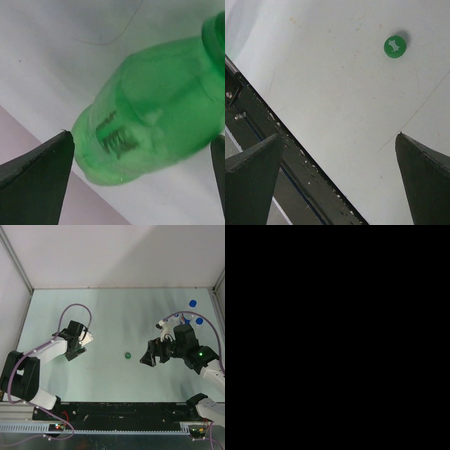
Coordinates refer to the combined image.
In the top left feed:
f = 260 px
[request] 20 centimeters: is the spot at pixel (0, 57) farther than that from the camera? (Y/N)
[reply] Y
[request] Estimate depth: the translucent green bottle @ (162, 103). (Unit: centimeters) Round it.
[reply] 11 centimeters
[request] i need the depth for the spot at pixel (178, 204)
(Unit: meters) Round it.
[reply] 0.27 meters
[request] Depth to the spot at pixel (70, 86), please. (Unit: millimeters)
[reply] 244 millimeters
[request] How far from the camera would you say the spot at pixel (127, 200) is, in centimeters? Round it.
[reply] 35 centimeters
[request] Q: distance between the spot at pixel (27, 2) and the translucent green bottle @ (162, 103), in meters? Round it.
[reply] 0.15 meters
